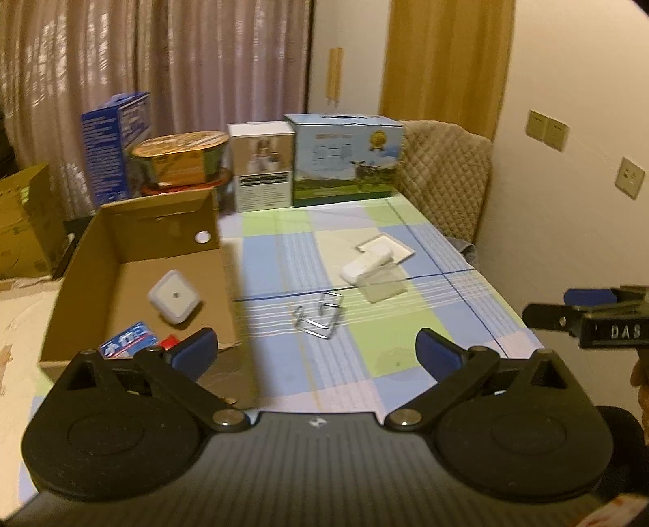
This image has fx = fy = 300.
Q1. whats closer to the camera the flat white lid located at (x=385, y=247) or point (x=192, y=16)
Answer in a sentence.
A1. It looks like the flat white lid located at (x=385, y=247) is nearer.

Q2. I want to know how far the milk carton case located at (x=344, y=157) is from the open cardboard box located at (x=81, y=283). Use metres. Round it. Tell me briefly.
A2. Roughly 0.59 m.

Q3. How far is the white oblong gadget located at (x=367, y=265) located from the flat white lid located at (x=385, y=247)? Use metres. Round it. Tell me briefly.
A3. Best guess: 0.07 m.

